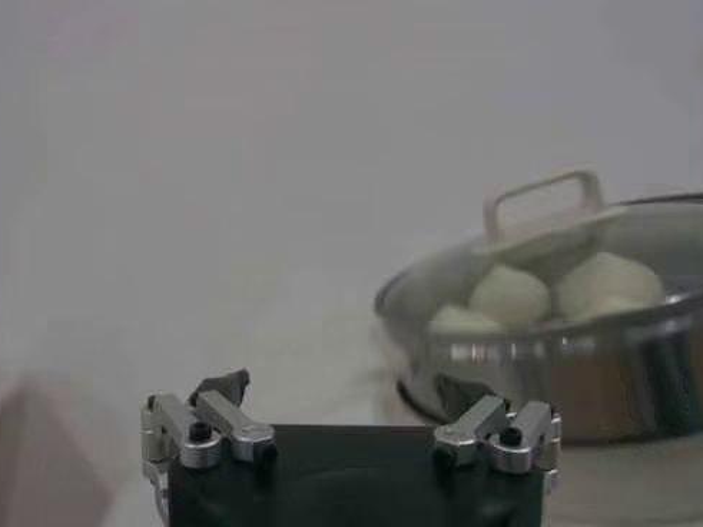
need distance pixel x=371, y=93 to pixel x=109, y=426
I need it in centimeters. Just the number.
61.7

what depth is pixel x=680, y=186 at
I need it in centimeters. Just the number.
76.3

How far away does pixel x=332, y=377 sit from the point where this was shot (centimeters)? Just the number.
71.6

